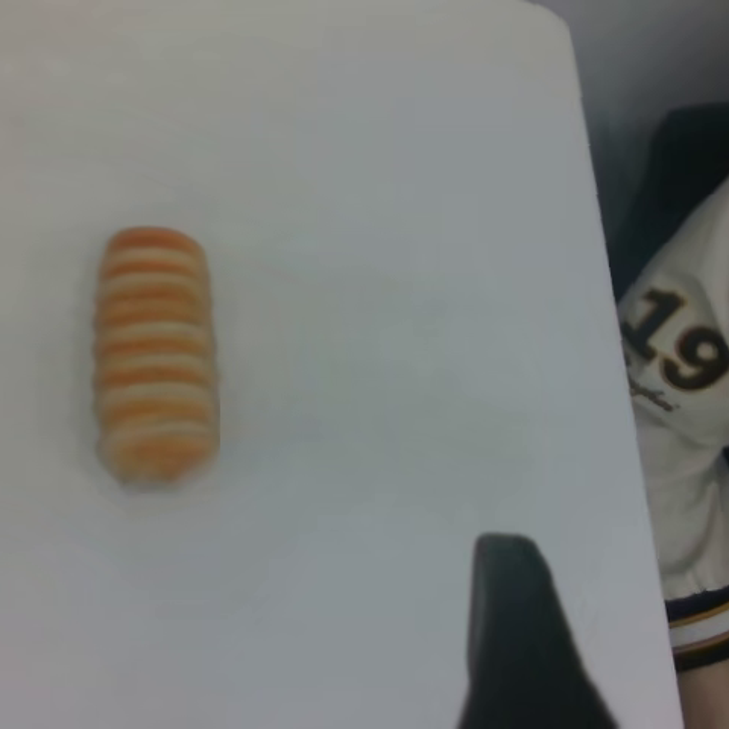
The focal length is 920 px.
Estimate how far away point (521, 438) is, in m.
0.54
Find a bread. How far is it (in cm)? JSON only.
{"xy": [157, 406], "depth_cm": 45.2}
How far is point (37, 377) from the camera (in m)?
0.49
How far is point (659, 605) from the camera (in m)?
0.51
